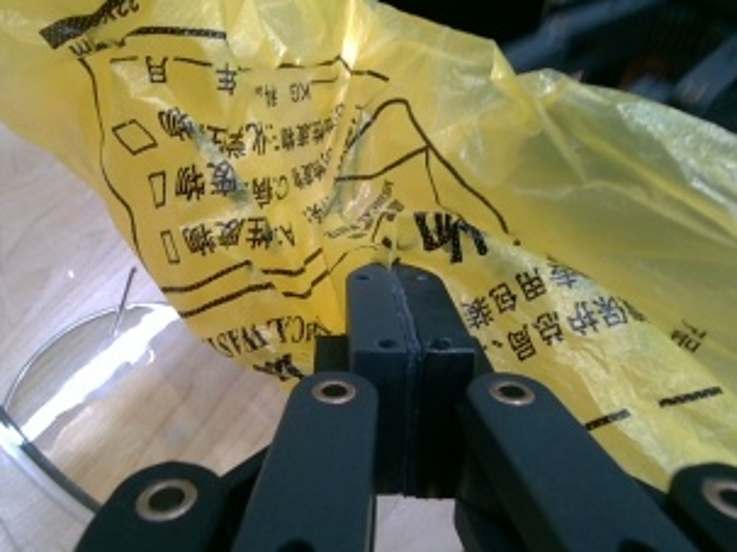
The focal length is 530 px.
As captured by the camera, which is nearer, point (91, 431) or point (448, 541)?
point (91, 431)

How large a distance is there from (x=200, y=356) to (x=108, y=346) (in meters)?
0.045

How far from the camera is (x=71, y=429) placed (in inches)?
8.71

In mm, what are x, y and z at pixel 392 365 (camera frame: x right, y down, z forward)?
(4, 14, 80)

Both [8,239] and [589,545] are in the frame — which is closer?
[589,545]

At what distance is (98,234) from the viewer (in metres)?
0.280

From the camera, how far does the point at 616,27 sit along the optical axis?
19.5cm

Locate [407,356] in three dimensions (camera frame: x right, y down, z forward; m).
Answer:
(0.006, 0.012, 0.079)

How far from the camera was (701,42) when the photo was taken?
0.193 m

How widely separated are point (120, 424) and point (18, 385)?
46 millimetres

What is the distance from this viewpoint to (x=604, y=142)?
0.115 metres

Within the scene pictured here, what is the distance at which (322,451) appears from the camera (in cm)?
6.1

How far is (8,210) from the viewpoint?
26.2cm

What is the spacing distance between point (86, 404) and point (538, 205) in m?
0.210

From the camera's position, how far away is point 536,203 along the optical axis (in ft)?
0.400

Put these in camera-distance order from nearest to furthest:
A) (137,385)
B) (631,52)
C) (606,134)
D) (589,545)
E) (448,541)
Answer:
(589,545)
(606,134)
(631,52)
(137,385)
(448,541)
